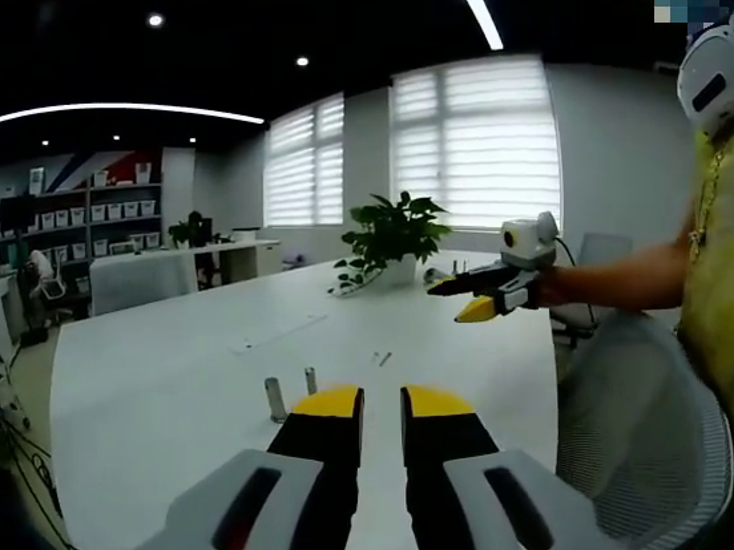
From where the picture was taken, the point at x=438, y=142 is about 248.9 cm away.
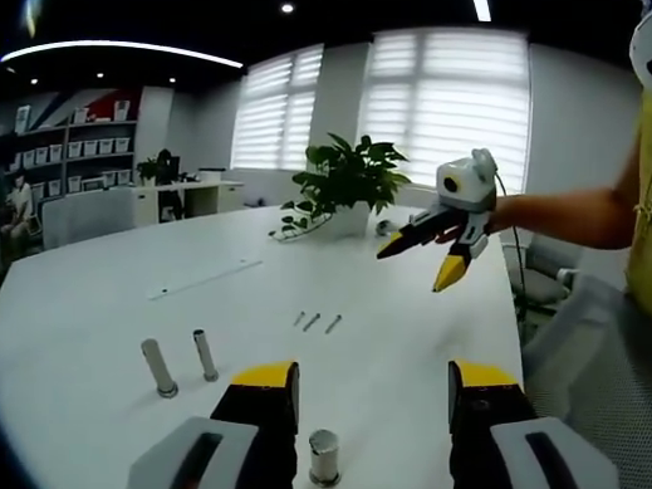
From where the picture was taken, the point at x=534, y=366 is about 26.5 cm away.
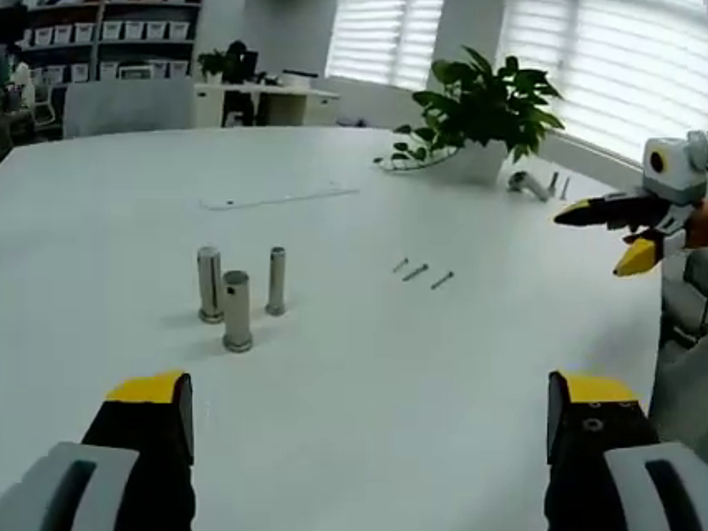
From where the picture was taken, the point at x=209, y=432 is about 19.6 cm away.
